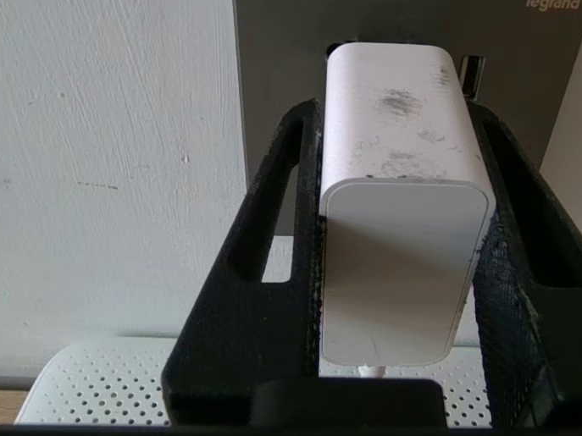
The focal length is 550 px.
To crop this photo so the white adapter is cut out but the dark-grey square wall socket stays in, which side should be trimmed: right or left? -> Left
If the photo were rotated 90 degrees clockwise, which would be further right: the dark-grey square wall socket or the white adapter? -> The dark-grey square wall socket
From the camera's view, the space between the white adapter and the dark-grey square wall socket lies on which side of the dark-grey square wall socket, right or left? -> Left
